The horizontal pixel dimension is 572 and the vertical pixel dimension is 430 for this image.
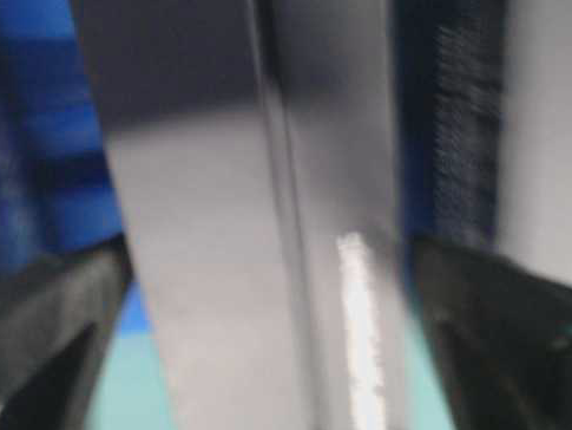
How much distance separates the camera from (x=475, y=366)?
0.135 m

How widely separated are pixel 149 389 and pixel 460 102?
0.588 ft

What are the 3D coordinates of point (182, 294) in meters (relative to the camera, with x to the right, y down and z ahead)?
(-0.021, 0.016, 0.151)

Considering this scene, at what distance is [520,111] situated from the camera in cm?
15.0

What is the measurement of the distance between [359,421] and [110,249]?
0.071m

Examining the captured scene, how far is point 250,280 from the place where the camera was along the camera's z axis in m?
0.152

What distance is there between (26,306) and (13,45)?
0.399 feet

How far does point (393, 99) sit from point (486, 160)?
0.042 metres

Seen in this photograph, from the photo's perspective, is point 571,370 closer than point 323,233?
Yes

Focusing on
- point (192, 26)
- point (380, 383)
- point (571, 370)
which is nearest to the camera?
point (571, 370)

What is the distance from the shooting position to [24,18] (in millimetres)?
209

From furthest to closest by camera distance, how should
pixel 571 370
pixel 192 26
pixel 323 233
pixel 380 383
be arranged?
pixel 380 383
pixel 323 233
pixel 192 26
pixel 571 370

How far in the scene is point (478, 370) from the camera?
0.135 m

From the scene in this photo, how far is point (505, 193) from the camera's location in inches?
6.43

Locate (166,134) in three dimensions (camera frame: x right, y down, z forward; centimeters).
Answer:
(-2.1, -1.5, 13.4)

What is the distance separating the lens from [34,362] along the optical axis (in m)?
0.117

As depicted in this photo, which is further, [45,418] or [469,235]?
[469,235]

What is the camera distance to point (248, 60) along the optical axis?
13.0cm

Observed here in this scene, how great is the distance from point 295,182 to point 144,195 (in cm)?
2.9

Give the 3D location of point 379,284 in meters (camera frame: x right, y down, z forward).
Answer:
(0.019, 0.014, 0.157)

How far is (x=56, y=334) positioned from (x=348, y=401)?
0.074 metres

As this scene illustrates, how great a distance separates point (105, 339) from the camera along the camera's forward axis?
0.487 ft

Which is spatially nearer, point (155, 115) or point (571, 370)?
point (571, 370)
